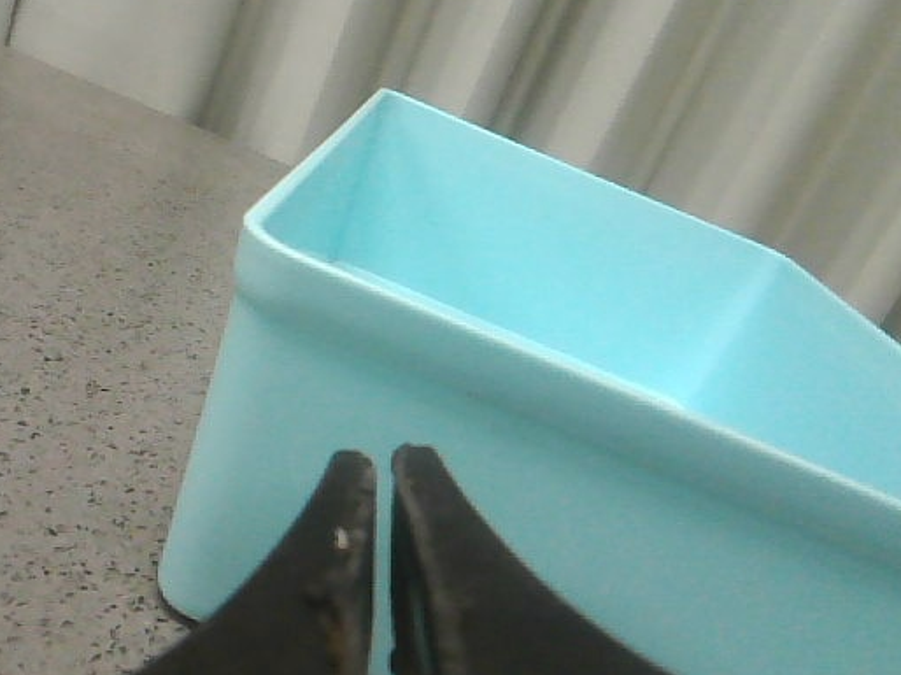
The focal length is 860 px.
Query: How far is the blue box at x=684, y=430 laterally from where the fingertips are?
Result: 6.2 centimetres to the right
Query: how far ahead of the gripper tips is the blue box along its axis
Result: around 5.7 centimetres
